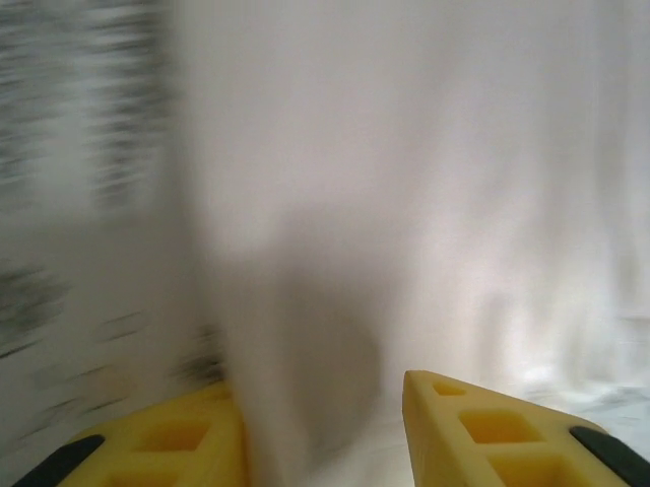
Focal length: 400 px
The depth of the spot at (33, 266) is 8.1 cm.
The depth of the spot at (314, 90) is 10.1 cm.
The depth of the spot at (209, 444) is 6.2 cm.
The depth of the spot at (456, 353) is 12.2 cm.
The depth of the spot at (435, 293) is 11.9 cm.
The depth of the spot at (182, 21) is 8.8 cm.
